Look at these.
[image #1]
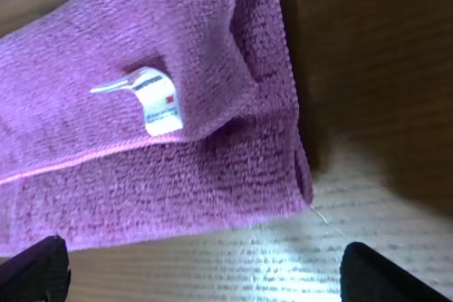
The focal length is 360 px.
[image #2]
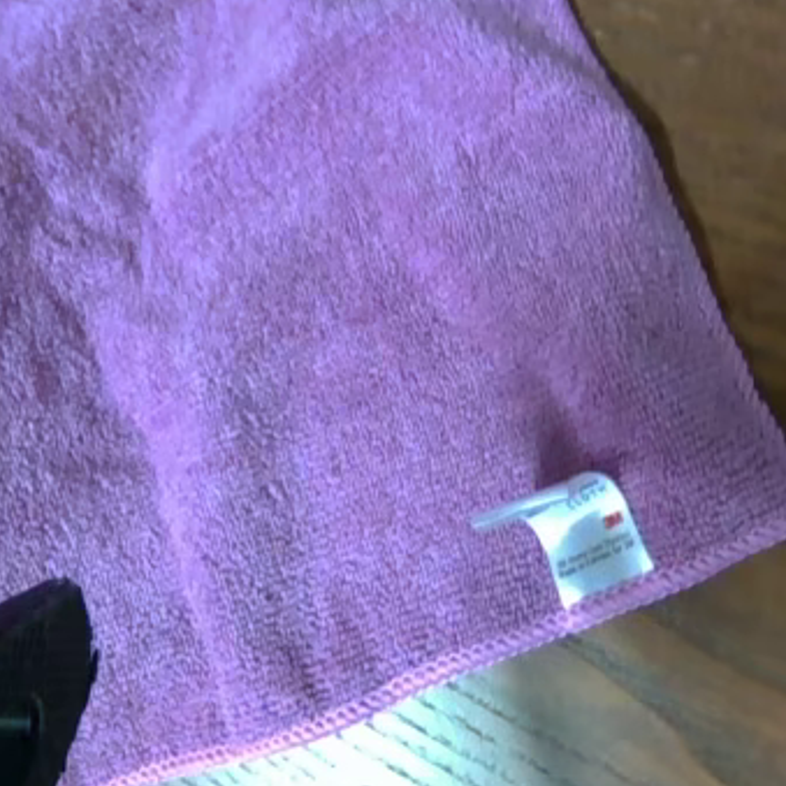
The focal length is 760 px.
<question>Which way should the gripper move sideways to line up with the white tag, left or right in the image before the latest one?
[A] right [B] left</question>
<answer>B</answer>
